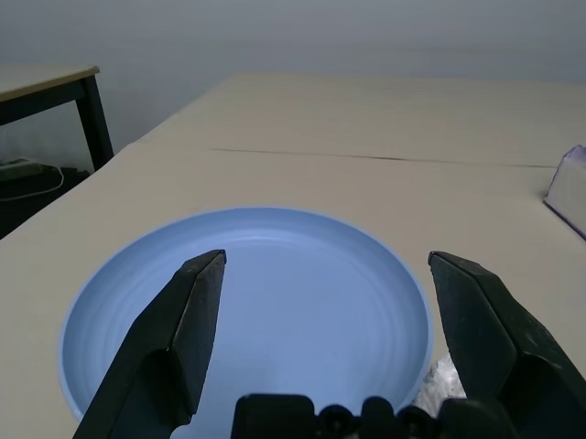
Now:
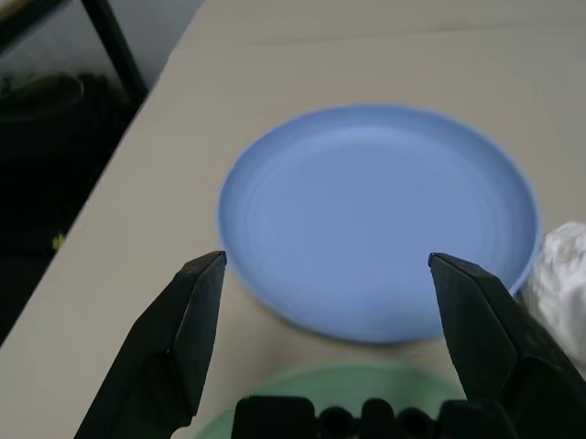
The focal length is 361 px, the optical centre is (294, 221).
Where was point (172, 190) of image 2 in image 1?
[73, 262]
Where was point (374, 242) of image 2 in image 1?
[266, 343]
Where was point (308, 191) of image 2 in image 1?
hidden
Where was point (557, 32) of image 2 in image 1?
[491, 168]
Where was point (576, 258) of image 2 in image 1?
hidden
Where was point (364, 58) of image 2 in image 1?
[314, 167]
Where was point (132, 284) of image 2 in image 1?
out of view
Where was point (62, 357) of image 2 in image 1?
out of view
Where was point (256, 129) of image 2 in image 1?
[187, 215]
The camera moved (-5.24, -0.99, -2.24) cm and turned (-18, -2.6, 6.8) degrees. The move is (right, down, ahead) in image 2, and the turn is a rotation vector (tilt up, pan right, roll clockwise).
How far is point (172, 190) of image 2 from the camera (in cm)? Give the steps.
Match in image 1: (73, 262)
Lens distortion: small
With the camera's turn undone = (73, 262) rotated by (18, 2.6, -6.8) degrees = (94, 173)
Shift in x = 94 − 172 = -78 px
Pixels from centre = 94 − 294 = -200 px
Depth = (focal length × move right − pixels from centre × move ahead) / shift = (361 × (-5.24) − (-200) × (-2.24)) / (-78) = (-1891.64 − 448) / (-78) = -2339.64 / (-78) = 30.0 cm
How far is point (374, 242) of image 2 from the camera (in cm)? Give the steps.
Match in image 1: (266, 343)
Lens distortion: small
With the camera's turn undone = (266, 343) rotated by (18, 2.6, -6.8) degrees = (291, 227)
Shift in x = 291 − 374 = -83 px
Pixels from centre = 291 − 294 = -3 px
Depth = (focal length × move right − pixels from centre × move ahead) / shift = (361 × (-5.24) − (-3) × (-2.24)) / (-83) = (-1891.64 − 6.72) / (-83) = -1898.36 / (-83) = 22.9 cm
